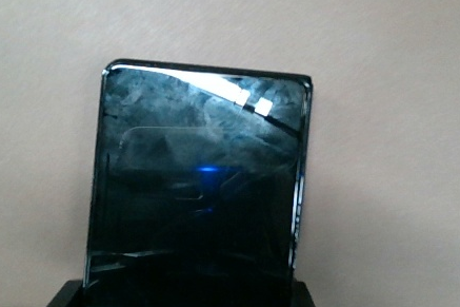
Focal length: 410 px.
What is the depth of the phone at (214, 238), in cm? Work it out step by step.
Actual size: about 7.1 cm
Endpoints: (89, 228), (295, 246)
Size in pixels = sqrt((295 - 89)^2 + (246 - 228)^2) = 207 px
Depth = focal length * actual size / size in pixels = 410 * 7.1 / 207 = 14.1 cm
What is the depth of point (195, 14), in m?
0.148
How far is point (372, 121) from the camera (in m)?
0.148
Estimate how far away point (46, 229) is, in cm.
15.1
